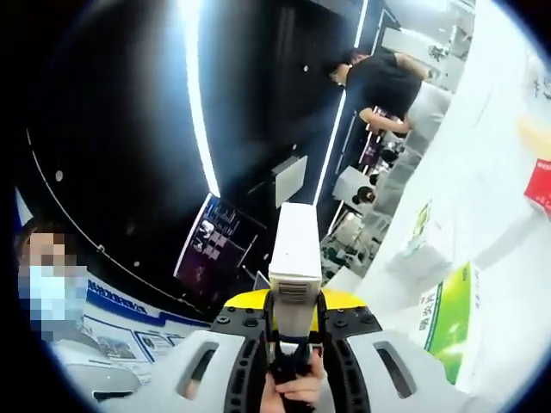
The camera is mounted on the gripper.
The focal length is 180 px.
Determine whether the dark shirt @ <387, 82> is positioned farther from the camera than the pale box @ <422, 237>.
yes
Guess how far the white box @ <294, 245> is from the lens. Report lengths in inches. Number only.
4.7
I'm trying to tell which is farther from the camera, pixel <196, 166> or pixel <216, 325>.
pixel <196, 166>
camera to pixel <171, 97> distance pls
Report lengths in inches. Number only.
52.2
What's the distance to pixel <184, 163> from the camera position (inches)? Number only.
76.6
